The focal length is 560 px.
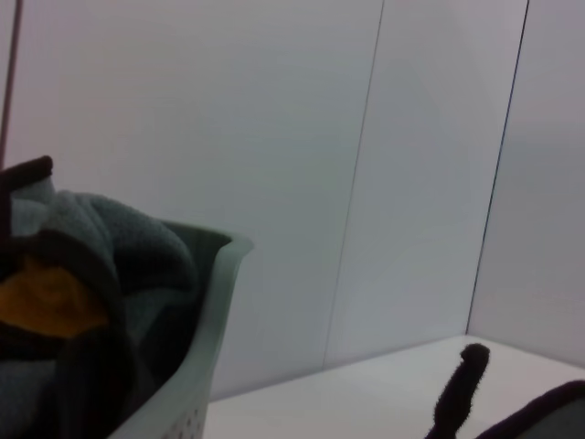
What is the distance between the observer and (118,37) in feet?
1.441

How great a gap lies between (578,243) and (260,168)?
56.1 centimetres

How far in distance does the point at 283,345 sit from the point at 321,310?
6.9 cm

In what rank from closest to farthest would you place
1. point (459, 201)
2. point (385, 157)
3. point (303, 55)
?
point (303, 55)
point (385, 157)
point (459, 201)

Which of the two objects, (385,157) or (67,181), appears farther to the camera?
(385,157)

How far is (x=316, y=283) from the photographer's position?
67.4 centimetres

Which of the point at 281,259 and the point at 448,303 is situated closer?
the point at 281,259

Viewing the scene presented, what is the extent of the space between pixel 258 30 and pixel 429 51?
0.969 feet

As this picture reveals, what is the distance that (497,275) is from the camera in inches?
36.67

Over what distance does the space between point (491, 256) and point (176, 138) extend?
0.640m

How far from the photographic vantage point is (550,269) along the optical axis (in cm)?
88.4

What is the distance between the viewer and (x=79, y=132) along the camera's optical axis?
430 mm

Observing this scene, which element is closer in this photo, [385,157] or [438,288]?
[385,157]

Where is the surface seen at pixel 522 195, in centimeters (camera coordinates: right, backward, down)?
(38.5, -91.6, -4.4)

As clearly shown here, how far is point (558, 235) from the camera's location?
34.65 inches

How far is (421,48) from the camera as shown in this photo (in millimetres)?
719

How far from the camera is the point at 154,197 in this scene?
488 mm

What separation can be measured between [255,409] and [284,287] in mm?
137

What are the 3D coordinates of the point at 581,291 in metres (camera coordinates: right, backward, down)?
(0.449, -0.855, 0.106)

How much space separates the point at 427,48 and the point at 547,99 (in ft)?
0.975

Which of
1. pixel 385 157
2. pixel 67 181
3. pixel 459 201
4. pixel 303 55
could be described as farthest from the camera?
pixel 459 201

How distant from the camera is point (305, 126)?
608 millimetres

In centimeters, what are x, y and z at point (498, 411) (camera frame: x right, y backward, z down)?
(24.6, -65.3, 22.0)
